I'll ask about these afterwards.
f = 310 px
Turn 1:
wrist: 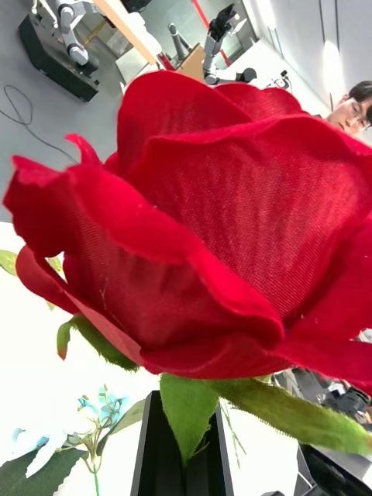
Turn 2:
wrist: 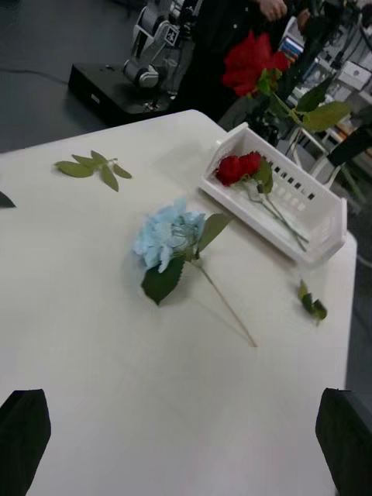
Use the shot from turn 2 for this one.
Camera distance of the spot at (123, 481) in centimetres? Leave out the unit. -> 31.2
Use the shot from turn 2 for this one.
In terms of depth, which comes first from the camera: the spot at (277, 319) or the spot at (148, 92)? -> spot at (277, 319)
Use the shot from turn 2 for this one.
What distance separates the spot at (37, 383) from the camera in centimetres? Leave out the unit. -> 33.1
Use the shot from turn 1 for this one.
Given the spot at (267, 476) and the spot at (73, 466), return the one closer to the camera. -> spot at (73, 466)
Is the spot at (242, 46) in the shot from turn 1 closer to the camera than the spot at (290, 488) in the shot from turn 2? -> Nope
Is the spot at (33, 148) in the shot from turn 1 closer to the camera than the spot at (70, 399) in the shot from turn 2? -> Nope
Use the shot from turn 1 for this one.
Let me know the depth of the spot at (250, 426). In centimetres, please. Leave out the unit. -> 72.9
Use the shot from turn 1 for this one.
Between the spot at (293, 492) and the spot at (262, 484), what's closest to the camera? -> spot at (262, 484)
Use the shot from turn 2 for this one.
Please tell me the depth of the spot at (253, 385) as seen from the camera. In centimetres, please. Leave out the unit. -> 46.1
